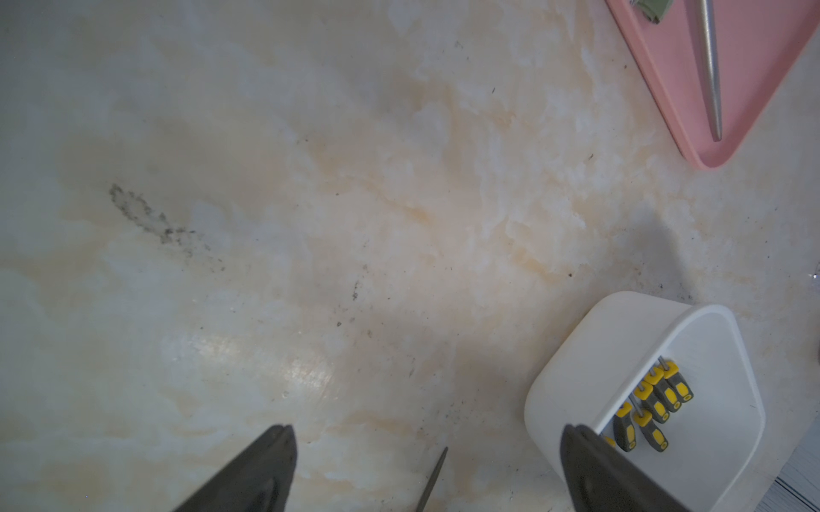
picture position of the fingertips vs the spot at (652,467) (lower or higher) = Higher.
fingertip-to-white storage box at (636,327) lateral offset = Right 0.15 metres.
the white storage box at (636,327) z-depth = 0.19 metres.
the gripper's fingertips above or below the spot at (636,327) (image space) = Below.
